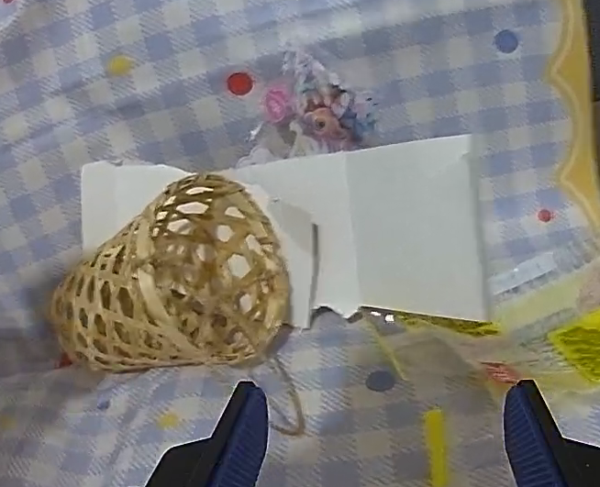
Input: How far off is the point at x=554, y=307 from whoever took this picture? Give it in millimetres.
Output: 278 millimetres
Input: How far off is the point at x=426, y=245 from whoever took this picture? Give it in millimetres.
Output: 251 millimetres
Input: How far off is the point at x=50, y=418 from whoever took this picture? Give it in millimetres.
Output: 302 millimetres
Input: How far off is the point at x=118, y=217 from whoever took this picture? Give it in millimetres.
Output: 350 millimetres
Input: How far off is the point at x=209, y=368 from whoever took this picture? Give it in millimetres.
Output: 298 millimetres
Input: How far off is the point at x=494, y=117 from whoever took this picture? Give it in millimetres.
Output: 329 millimetres
